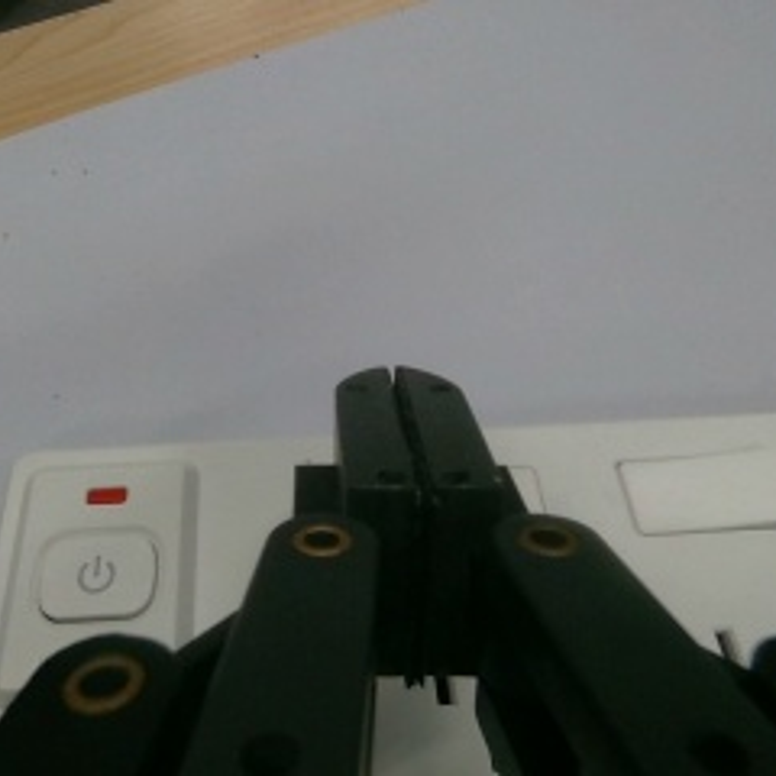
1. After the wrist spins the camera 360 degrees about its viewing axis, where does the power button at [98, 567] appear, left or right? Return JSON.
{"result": "left"}
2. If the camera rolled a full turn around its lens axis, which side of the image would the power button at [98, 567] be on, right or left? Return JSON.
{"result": "left"}
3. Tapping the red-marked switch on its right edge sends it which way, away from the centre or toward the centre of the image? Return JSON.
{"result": "away from the centre"}
